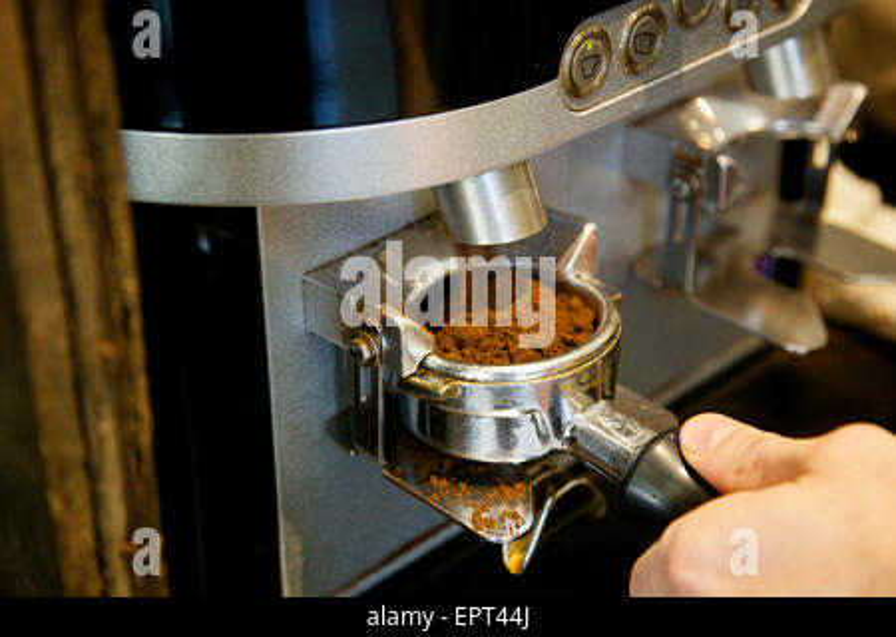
Q: Which object, the spot at pixel x=399, y=164 or the spot at pixel x=767, y=200, has more distance to the camera?
A: the spot at pixel x=767, y=200
Q: Estimate depth: the coffee grounds mound. Use inches.
A: 23 inches
Q: Where along the depth axis is the spot at pixel x=524, y=490, counting from the camera? Use inches.
A: 23 inches
Q: Find the distance between the spot at pixel x=498, y=142 and the coffee grounds mound at x=508, y=337. Use inches.
A: 3 inches
Q: Find the distance between the spot at pixel x=399, y=164 and the spot at pixel x=767, y=200. Use inches.
A: 12 inches
Q: What is the distance between the camera and the spot at pixel x=498, y=142? Use inches.
A: 21 inches
